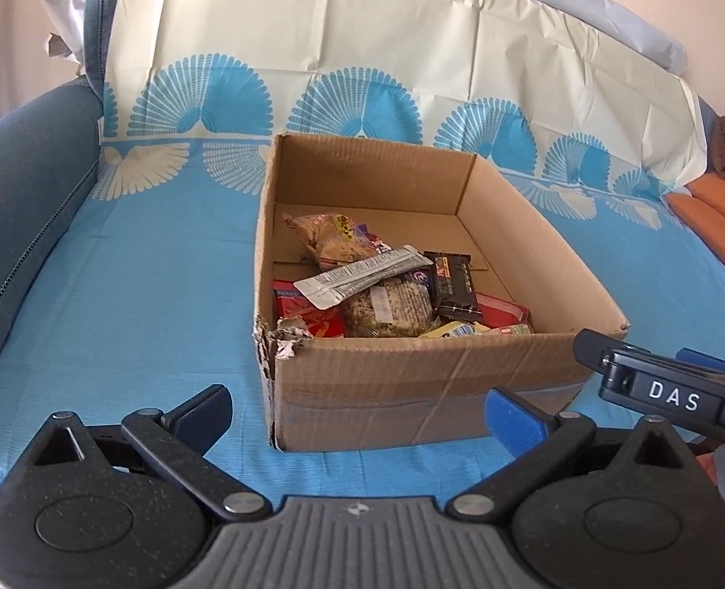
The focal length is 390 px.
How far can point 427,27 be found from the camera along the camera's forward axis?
0.638 m

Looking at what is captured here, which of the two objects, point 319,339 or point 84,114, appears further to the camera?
point 84,114

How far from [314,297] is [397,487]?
16.8cm

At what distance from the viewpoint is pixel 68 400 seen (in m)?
0.267

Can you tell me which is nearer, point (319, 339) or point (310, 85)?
point (319, 339)

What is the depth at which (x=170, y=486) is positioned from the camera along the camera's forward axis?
60 mm

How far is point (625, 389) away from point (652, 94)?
1.169 metres

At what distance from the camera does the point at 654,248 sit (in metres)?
0.701

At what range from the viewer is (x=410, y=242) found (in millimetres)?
492

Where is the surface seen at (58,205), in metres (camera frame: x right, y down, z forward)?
(-0.431, -0.126, 0.419)

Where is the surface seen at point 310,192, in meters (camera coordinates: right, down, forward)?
(-0.070, -0.137, 0.511)

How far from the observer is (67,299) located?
353 millimetres

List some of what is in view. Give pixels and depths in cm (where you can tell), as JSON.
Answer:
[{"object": "yellow packet", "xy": [452, 330]}, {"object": "grain bar", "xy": [389, 307], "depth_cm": 34.8}, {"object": "silver wrapper", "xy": [363, 278], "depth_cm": 36.0}, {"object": "dark chocolate bar", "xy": [452, 283], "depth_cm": 39.8}, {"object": "blue-covered sofa", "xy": [137, 286], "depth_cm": 38.9}, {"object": "cardboard box", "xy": [426, 391], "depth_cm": 25.3}]

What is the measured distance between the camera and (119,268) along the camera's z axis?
1.324 feet

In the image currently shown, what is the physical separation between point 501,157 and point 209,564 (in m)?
0.886

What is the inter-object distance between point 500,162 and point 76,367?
84.7cm

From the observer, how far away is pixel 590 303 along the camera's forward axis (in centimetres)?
31.0

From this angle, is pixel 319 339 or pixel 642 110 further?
pixel 642 110
